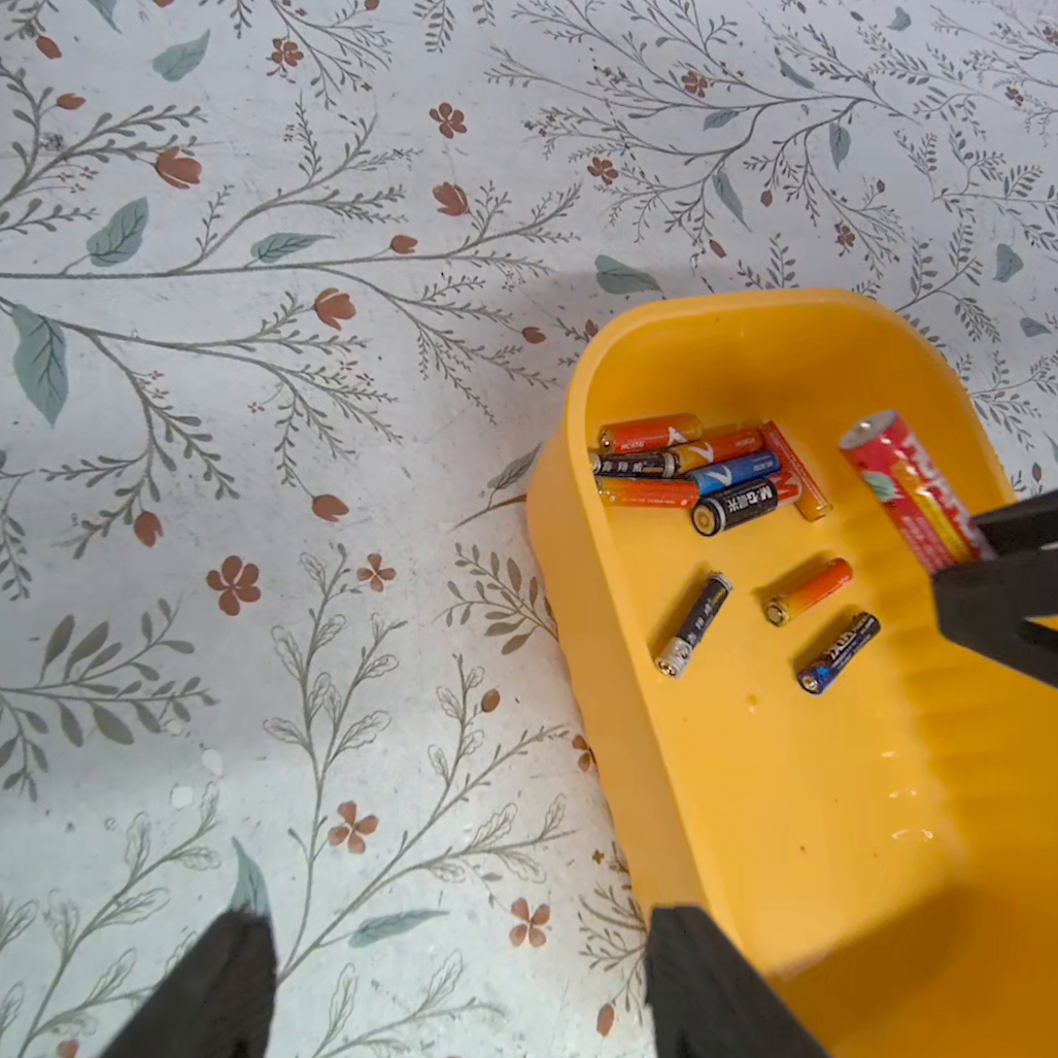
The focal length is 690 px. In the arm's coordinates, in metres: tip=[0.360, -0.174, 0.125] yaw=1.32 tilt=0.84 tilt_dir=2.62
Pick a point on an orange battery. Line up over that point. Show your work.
Orange battery: pixel (811, 501)
Going straight down, the gripper lands at: (360, 870)
Error right in the image ≈ 0.176 m
Error up in the image ≈ 0.128 m
Image right, in the arm's axes = (cos(yaw), sin(yaw)) = (cos(1.32), sin(1.32)) = (0.248, 0.969)
Image up, in the arm's axes = (-sin(yaw), cos(yaw)) = (-0.969, 0.248)
Move = error right * image right + error up * image up = 0.176 * (0.248, 0.969) + 0.128 * (-0.969, 0.248) = (-0.080, 0.202) m
New position = tip + move = (0.360, -0.174) + (-0.080, 0.202) = (0.280, 0.028) m
Distance to move = sqrt((-0.080)^2 + 0.202^2) = 0.217 m
Lined up before the move (within 0.02 m)? 0.217 >= 0.02, so no
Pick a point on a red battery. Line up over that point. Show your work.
Red battery: pixel (942, 522)
Going straight down, the gripper lands at: (360, 870)
Error right in the image ≈ 0.112 m
Error up in the image ≈ 0.073 m
Image right, in the arm's axes = (cos(yaw), sin(yaw)) = (cos(1.32), sin(1.32)) = (0.248, 0.969)
Image up, in the arm's axes = (-sin(yaw), cos(yaw)) = (-0.969, 0.248)
Move = error right * image right + error up * image up = 0.112 * (0.248, 0.969) + 0.073 * (-0.969, 0.248) = (-0.043, 0.127) m
New position = tip + move = (0.360, -0.174) + (-0.043, 0.127) = (0.317, -0.047) m
Distance to move = sqrt((-0.043)^2 + 0.127^2) = 0.134 m
Lined up before the move (within 0.02 m)? 0.134 >= 0.02, so no
